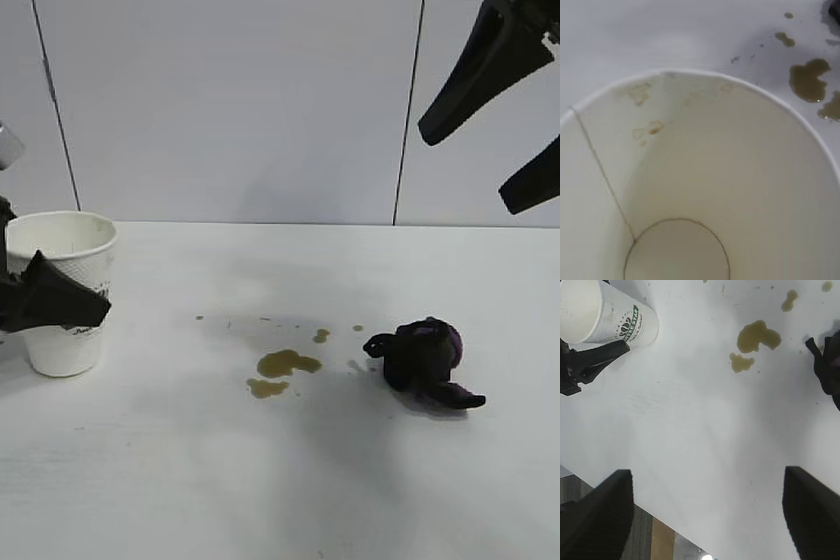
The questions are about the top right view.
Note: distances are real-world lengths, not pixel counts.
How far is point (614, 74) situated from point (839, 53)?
201mm

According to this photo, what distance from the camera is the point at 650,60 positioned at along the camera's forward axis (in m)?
0.256

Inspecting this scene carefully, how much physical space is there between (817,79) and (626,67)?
6.35 inches

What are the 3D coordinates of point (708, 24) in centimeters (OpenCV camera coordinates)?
(0.9, -10.9, 28.2)

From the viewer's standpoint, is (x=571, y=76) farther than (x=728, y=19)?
No

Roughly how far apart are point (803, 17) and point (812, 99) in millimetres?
102

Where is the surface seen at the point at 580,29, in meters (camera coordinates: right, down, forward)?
(-0.107, -0.099, 0.269)

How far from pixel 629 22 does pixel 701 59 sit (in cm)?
7.8

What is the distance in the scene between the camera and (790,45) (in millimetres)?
274

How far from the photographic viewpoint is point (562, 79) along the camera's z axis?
241 mm

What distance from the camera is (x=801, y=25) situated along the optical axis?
0.288 meters

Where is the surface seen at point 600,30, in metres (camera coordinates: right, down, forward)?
(-0.090, -0.099, 0.270)

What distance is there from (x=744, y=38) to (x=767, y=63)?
0.036m

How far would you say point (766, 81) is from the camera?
0.252 meters

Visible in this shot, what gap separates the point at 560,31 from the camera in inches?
10.47

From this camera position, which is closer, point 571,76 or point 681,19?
point 571,76

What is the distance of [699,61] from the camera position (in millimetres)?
261

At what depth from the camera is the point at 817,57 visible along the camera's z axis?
0.269 m

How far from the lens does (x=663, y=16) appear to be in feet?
0.931

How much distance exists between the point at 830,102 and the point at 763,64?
0.208 ft
